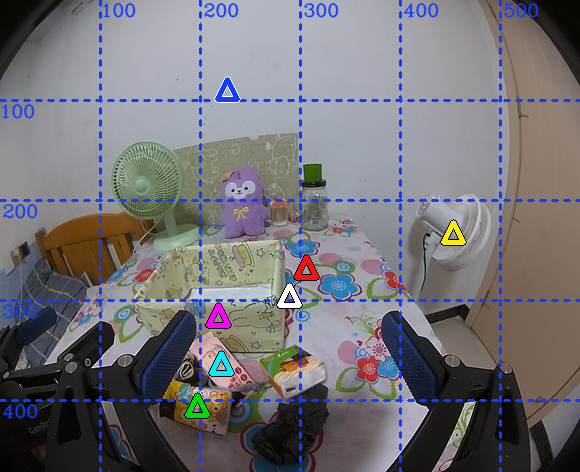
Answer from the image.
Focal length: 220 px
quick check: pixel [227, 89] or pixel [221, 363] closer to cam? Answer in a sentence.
Out of pixel [227, 89] and pixel [221, 363], closest to the camera is pixel [221, 363].
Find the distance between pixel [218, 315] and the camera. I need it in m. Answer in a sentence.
As far as I can tell, pixel [218, 315] is 0.242 m from the camera.
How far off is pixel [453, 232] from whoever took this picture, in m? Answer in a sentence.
The distance between the lens and pixel [453, 232] is 0.596 m.
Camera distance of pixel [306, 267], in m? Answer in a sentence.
Relative to the camera, pixel [306, 267] sits at a depth of 0.468 m.
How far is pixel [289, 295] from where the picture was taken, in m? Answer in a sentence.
The z-distance from the camera to pixel [289, 295] is 0.391 m.
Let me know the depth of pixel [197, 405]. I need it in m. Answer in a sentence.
Pixel [197, 405] appears at a camera distance of 0.168 m.
